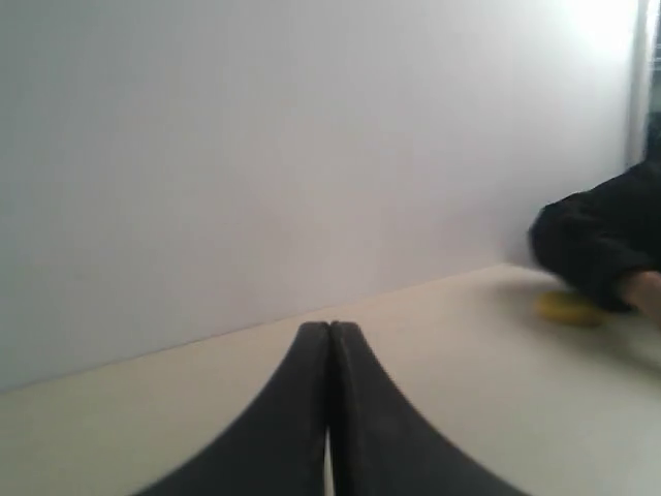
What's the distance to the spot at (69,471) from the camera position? 47.8 cm
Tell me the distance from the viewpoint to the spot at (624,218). 73.1 cm
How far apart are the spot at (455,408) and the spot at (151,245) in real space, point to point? 43.6 cm
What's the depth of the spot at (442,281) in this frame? 96.7 cm
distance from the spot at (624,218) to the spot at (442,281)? 33.3 cm
